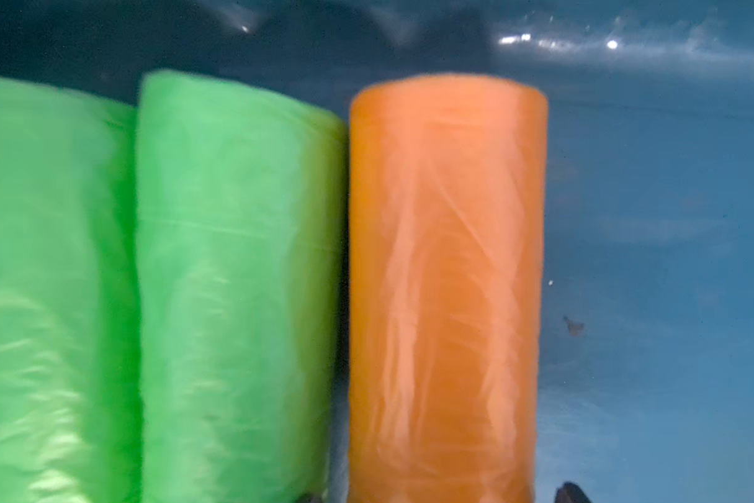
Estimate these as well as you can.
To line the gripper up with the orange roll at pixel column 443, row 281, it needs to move 2 mm right.
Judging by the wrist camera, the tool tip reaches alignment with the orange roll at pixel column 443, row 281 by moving up.
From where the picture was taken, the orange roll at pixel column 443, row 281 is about 76 mm away.
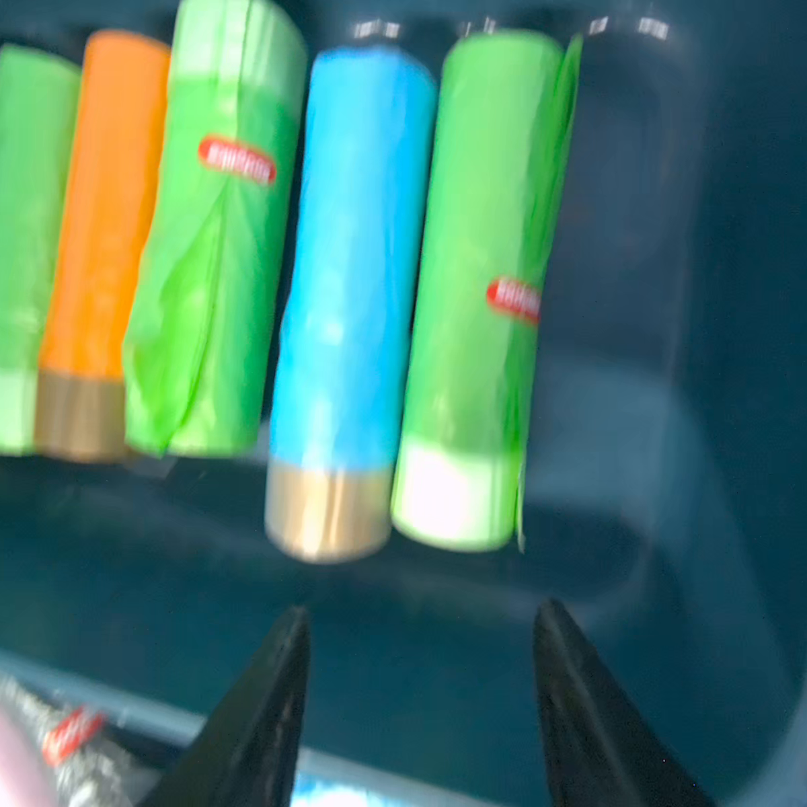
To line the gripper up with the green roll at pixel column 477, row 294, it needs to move 17 mm right.
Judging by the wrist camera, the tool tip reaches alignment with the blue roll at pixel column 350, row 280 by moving up.
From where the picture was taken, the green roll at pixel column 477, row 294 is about 131 mm away.
